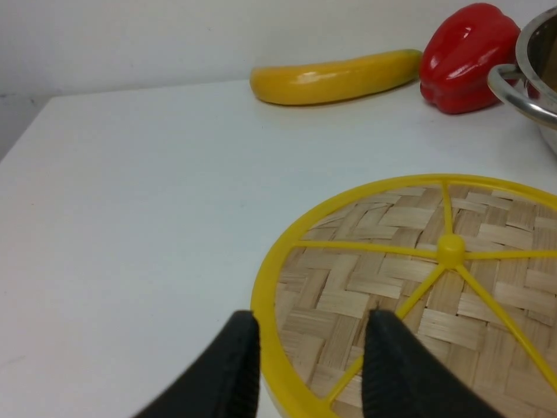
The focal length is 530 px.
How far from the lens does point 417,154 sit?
0.46 metres

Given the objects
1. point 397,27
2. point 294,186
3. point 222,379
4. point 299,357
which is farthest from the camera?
point 397,27

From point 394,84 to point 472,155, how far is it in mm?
142

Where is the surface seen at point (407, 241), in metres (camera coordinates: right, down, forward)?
(0.086, 0.022, 0.348)

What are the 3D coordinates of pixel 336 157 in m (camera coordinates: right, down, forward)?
(0.051, -0.046, 0.470)

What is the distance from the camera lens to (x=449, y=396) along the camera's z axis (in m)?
0.08

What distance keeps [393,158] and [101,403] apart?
295mm

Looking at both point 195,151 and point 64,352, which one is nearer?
point 64,352

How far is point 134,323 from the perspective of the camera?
1.126ft

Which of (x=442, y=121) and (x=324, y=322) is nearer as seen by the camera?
(x=324, y=322)

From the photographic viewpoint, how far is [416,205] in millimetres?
381

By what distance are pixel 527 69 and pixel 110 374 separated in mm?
343

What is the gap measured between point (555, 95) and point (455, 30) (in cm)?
17.3

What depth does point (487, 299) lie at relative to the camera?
0.29 m

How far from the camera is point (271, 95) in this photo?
1.830 ft

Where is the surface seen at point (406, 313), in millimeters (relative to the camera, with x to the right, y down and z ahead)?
(73, 60, 301)

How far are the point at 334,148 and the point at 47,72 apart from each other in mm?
379

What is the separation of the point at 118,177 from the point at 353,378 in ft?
1.01

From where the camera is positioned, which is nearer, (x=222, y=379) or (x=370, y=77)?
(x=222, y=379)

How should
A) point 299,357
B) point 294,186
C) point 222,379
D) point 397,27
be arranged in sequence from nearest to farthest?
point 222,379 < point 299,357 < point 294,186 < point 397,27

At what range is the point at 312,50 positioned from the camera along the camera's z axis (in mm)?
601

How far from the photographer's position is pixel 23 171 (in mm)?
520

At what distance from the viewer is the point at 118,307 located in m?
0.36
